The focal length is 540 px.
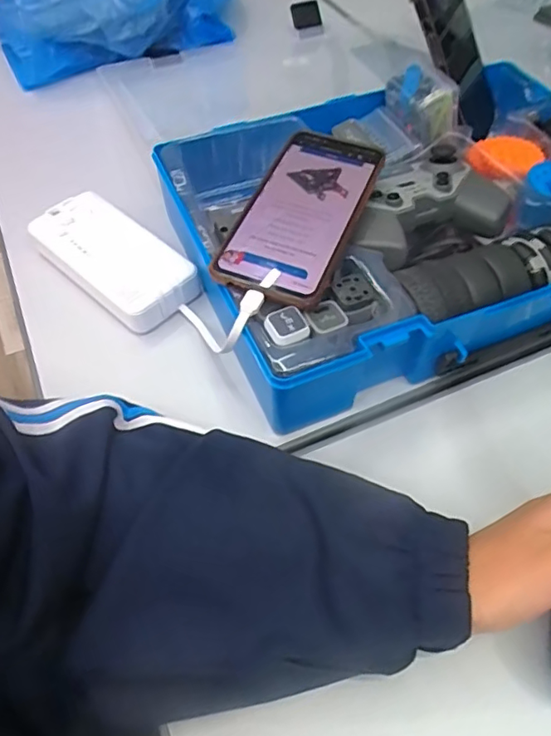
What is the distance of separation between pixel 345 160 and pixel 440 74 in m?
0.131

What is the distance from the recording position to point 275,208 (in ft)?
1.228

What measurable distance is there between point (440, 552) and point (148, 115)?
655 millimetres

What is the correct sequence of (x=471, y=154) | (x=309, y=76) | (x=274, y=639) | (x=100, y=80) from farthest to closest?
(x=309, y=76), (x=100, y=80), (x=471, y=154), (x=274, y=639)

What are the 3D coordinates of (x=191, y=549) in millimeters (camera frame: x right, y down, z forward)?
(-42, 91, 269)

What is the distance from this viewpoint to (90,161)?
76.5 centimetres

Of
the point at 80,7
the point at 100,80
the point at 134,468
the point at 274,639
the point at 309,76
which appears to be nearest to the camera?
the point at 274,639

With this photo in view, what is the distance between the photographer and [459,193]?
0.406 meters

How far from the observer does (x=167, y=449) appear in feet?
0.991

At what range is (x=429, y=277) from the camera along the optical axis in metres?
0.350

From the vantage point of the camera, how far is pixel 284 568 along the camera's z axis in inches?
10.46

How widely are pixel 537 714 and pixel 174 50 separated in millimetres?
709

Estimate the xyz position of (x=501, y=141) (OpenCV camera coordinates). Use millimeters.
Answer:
(194, -194, 461)

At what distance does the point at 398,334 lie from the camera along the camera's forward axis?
1.091ft

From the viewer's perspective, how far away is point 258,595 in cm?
26.4

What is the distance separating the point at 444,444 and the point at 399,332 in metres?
0.085

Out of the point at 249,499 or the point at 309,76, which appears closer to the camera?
the point at 249,499

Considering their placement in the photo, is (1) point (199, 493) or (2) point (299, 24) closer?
(1) point (199, 493)

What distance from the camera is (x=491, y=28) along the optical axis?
2.380 ft

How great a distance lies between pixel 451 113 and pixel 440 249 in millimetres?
132

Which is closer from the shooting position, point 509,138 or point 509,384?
point 509,384

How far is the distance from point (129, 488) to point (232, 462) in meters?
0.056

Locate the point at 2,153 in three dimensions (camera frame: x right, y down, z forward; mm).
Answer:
(-392, -308, 772)
